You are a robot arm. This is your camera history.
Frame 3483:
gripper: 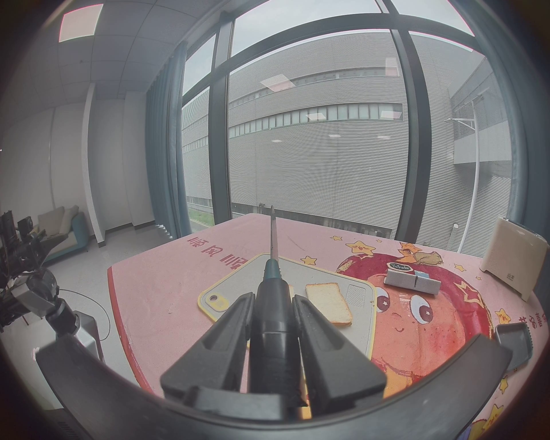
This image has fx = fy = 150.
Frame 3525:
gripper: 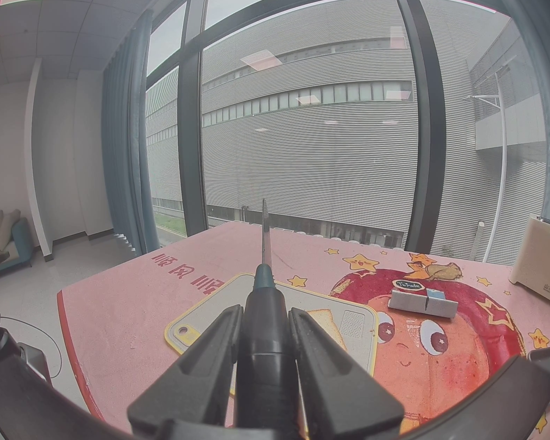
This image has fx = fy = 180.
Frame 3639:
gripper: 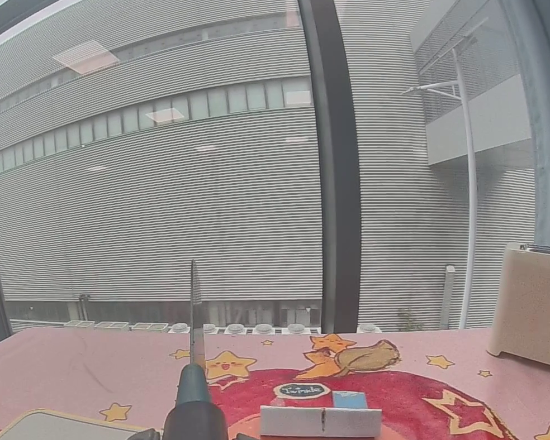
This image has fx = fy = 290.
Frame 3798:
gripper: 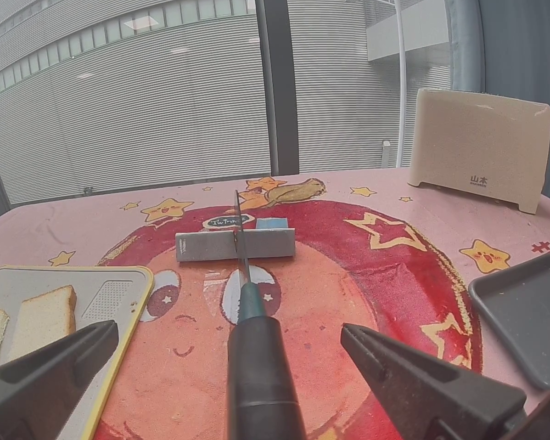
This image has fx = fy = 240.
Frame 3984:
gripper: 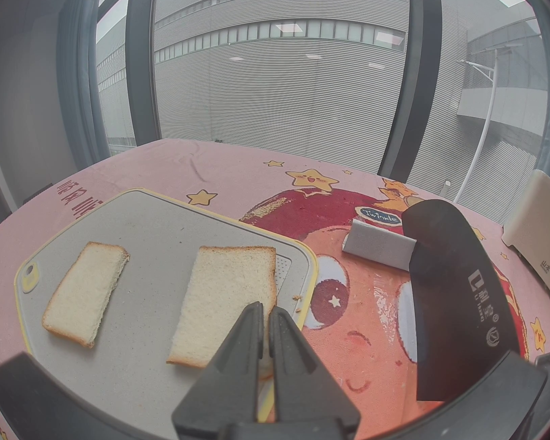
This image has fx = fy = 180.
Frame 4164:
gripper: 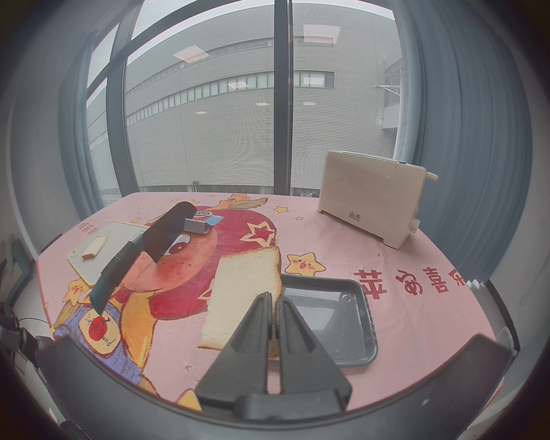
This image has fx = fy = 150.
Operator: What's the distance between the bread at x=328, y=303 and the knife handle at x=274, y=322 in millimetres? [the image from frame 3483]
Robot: It comes to 171mm.
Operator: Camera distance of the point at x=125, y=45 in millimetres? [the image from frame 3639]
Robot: Estimated at 882mm.
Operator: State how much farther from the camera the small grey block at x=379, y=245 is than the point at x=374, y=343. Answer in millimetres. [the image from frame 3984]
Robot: 48mm.
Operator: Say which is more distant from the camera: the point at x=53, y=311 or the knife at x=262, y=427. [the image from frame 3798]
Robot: The point at x=53, y=311 is farther.
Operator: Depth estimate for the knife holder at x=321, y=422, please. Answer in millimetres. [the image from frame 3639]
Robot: I'd say 233mm.
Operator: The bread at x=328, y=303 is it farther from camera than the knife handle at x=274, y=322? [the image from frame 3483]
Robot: Yes
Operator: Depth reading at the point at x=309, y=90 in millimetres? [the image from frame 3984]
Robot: Approximately 608mm.
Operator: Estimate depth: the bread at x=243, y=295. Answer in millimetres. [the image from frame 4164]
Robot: Close to 91mm.
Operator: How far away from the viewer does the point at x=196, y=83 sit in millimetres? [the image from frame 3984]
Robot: 745mm.
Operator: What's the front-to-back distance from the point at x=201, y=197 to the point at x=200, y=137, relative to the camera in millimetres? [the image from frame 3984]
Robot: About 731mm.
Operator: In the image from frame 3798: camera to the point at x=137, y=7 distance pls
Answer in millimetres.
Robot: About 546mm from the camera.
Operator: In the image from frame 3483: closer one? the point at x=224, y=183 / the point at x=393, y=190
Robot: The point at x=393, y=190 is in front.
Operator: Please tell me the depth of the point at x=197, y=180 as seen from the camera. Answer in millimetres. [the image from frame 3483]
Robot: Close to 1651mm.
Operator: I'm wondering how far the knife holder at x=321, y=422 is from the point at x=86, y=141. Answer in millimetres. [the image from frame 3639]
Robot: My estimate is 1072mm.
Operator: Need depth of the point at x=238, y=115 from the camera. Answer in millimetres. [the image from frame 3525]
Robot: The point at x=238, y=115 sits about 1052mm away.
